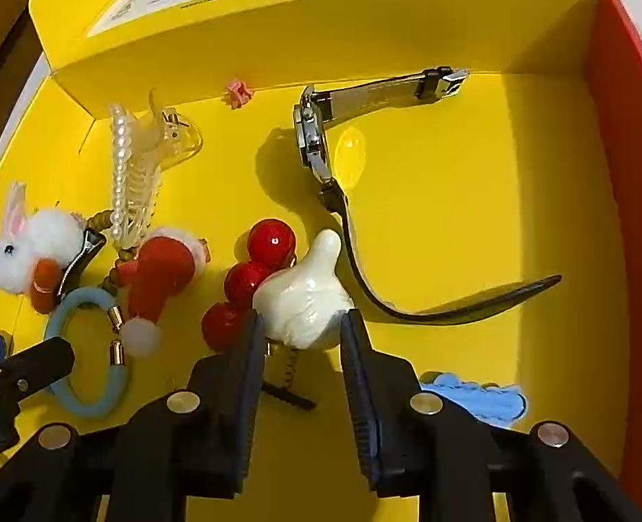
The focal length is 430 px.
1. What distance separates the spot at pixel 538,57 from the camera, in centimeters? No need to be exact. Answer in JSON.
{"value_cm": 16}
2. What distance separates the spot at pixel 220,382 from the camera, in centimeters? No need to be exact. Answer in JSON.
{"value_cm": 9}
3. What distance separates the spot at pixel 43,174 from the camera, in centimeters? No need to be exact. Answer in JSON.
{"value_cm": 23}
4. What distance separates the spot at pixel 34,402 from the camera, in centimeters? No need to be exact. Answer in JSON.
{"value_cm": 19}
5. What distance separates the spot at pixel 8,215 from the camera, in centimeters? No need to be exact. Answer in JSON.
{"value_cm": 17}
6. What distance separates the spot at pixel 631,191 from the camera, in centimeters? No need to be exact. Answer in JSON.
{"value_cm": 12}
